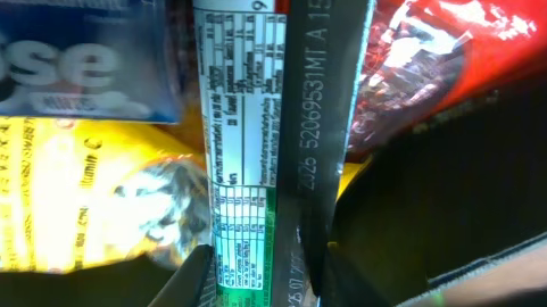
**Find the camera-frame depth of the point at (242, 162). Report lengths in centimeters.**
7.7cm

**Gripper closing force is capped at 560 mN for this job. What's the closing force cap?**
The closing force is capped at 560 mN.

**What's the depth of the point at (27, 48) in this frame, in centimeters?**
5.9cm

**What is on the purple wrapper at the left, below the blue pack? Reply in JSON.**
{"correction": "The wrapper below the blue pack is yellow, not purple", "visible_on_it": "small printed text and a pale, shiny patch"}

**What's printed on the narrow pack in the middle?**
It has small dark text and a table on white and green, with a pale printed code beside them on a dark strip.

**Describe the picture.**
A close-up shows a narrow dark pack with a white and green label upright between dark gripper tips, with shiny yellow, red and blue packaging behind it.

